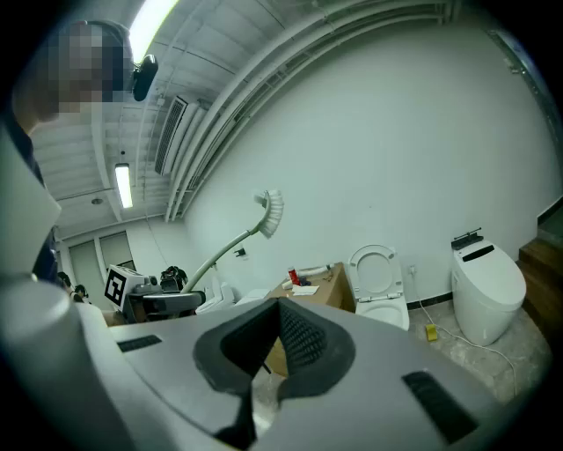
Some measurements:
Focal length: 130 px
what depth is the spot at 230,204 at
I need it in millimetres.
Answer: Depth: 1820mm.
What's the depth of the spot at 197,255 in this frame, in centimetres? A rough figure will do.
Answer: It's 301cm away.
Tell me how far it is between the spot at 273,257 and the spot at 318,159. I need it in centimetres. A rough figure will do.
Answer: Around 118cm, point to point.
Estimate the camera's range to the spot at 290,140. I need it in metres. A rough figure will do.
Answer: 1.14m.
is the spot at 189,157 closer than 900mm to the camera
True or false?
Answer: False
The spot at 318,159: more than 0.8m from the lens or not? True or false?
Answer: True
